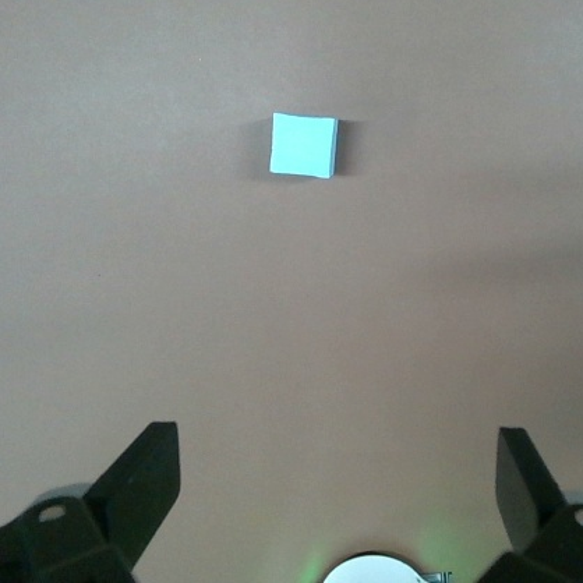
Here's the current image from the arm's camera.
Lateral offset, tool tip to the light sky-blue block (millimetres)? Close to 57mm left.
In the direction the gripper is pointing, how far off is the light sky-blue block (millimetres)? Looks like 382mm.
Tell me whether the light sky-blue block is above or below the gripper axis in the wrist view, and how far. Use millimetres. Move 139mm up.
